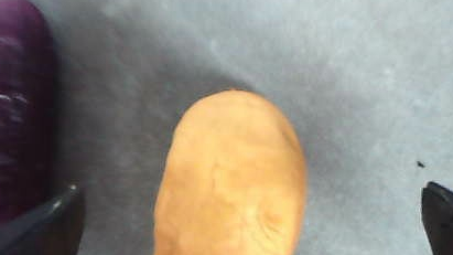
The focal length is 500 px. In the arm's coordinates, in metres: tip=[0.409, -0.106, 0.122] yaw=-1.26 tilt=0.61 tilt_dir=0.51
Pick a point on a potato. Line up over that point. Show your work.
Potato: pixel (229, 213)
Where the gripper would land: (277, 207)
Gap right in the picture ≈ -0.016 m
Gap up in the picture ≈ -0.002 m
Picture right, in the arm's axes = (cos(yaw), sin(yaw)) = (cos(-1.26), sin(-1.26)) = (0.306, -0.952)
Picture up, in the arm's axes = (-sin(yaw), cos(yaw)) = (0.952, 0.306)
Move = gap right · picture right + gap up · picture up = -0.016 · (0.306, -0.952) + (-0.002) · (0.952, 0.306) = (-0.007, 0.015) m
New position = tip + move = (0.409, -0.106) + (-0.007, 0.015) = (0.402, -0.091) m
Length of the move = √((-0.007)² + 0.015²) = 0.017 m
Lined up already (within 0.02 m)? 0.017 < 0.02, so yes
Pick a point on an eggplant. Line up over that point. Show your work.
Eggplant: pixel (1, 117)
Where the gripper would land: (277, 207)
Gap right in the picture ≈ -0.121 m
Gap up in the picture ≈ 0.041 m
Picture right, in the arm's axes = (cos(yaw), sin(yaw)) = (cos(-1.26), sin(-1.26)) = (0.306, -0.952)
Picture up, in the arm's axes = (-sin(yaw), cos(yaw)) = (0.952, 0.306)
Move = gap right · picture right + gap up · picture up = -0.121 · (0.306, -0.952) + 0.041 · (0.952, 0.306) = (0.002, 0.128) m
New position = tip + move = (0.409, -0.106) + (0.002, 0.128) = (0.411, 0.022) m
Length of the move = √(0.002² + 0.128²) = 0.128 m
Lined up already (within 0.02 m)? 0.128 ≥ 0.02, so no
